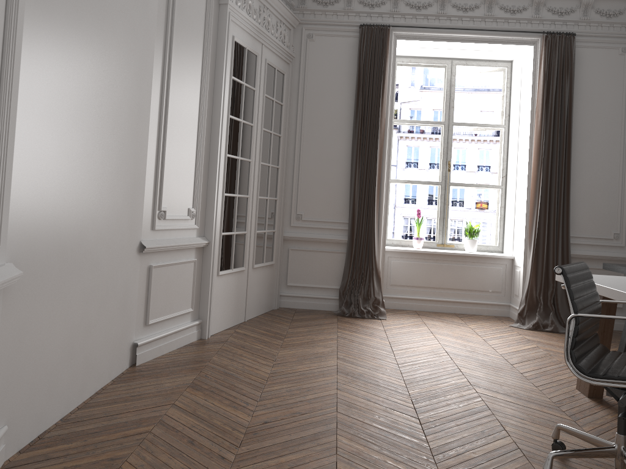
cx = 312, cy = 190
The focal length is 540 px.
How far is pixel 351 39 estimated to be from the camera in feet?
19.6

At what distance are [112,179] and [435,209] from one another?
7091 mm

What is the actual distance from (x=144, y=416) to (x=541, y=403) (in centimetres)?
231

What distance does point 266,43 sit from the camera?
521cm

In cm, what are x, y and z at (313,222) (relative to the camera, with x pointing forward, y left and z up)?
(592, 0, -35)

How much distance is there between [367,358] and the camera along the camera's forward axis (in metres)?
4.06

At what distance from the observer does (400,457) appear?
2.45 meters

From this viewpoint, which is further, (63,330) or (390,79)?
(390,79)

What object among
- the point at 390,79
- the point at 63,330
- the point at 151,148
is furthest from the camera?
the point at 390,79

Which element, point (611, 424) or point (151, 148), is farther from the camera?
point (151, 148)

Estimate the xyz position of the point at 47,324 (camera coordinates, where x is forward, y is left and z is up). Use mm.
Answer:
(2465, 1212, -611)

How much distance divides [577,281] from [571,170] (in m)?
3.86

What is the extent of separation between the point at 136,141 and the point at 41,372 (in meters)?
1.48

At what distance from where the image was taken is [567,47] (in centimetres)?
575

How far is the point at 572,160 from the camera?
5.81 m

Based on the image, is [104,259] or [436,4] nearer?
[104,259]

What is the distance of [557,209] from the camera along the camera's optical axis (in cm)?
570

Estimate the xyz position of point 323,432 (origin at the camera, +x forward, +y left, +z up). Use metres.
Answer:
(2.67, -0.05, -1.20)

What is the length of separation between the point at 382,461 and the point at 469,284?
4039 mm

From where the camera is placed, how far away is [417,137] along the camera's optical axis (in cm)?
944

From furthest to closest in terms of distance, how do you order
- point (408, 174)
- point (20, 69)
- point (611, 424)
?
point (408, 174)
point (611, 424)
point (20, 69)

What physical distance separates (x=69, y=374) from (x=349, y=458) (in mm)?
1440

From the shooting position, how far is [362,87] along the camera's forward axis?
19.3ft
